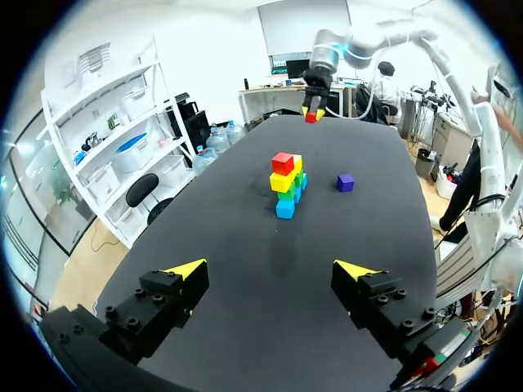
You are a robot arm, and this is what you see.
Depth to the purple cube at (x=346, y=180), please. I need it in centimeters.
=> about 37.2 cm
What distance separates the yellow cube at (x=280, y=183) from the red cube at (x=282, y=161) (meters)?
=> about 0.041 m
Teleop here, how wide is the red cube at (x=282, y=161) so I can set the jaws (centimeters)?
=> about 4.0 cm
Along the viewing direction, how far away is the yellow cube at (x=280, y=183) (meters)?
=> about 0.315 m
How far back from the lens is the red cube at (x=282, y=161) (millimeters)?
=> about 302 mm
